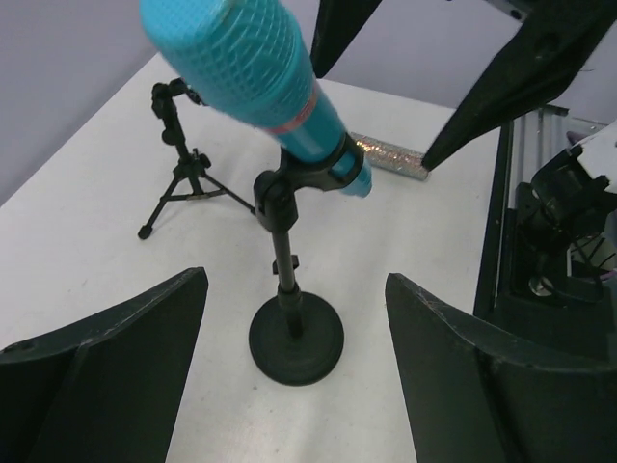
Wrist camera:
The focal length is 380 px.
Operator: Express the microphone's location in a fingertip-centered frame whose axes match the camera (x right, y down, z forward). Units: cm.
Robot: (-1.6, -7.4, -3.2)
